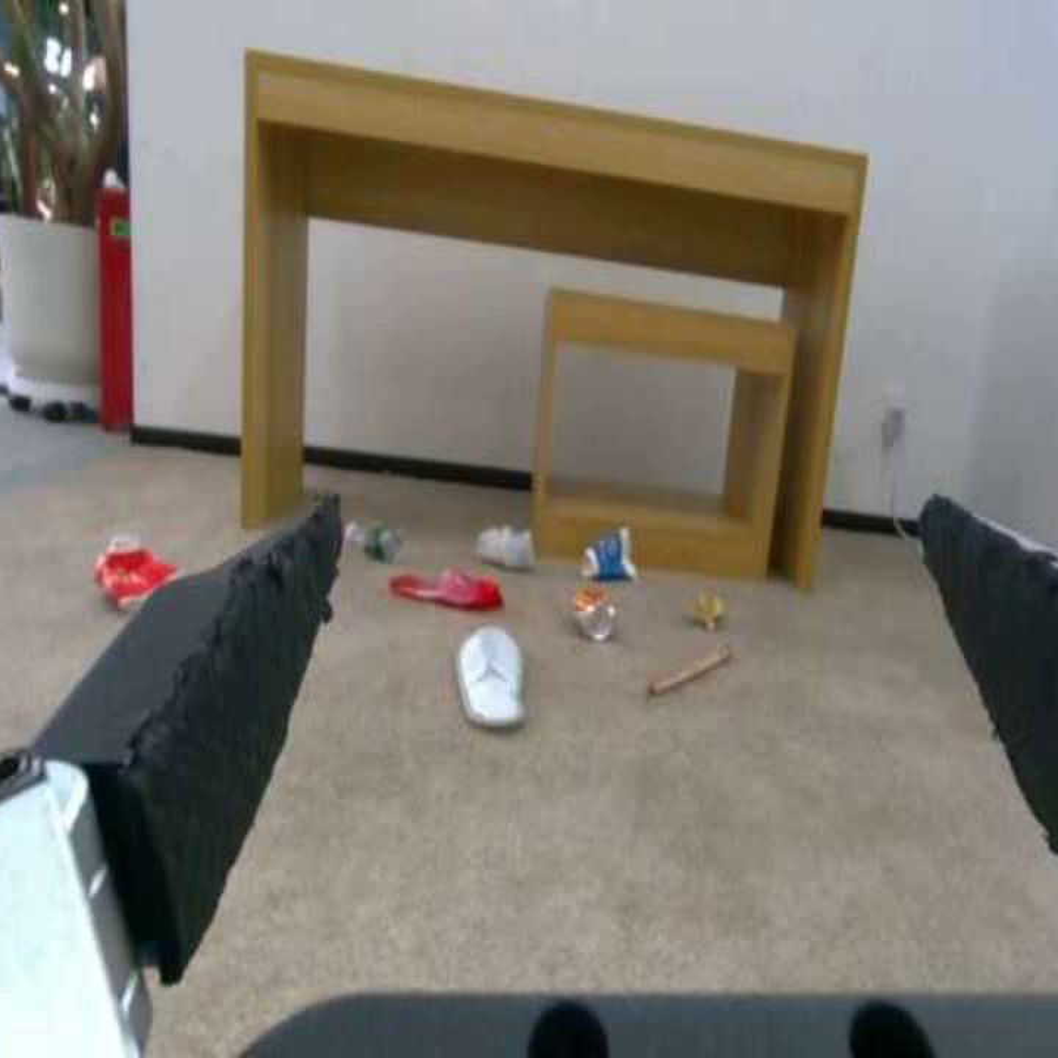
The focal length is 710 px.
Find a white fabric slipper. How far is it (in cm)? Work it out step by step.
Location: (490, 659)
Edges: (459, 677), (522, 675)
Size in pixels = √((522 - 459)² + (677 - 675)²) = 63 px
True size ≈ 9.7 cm
Distance = focal length × true size / size in pixels = 710 × 9.7 / 63 = 109.3 cm
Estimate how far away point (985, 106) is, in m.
2.20
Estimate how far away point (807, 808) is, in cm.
91.7
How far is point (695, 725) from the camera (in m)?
1.07
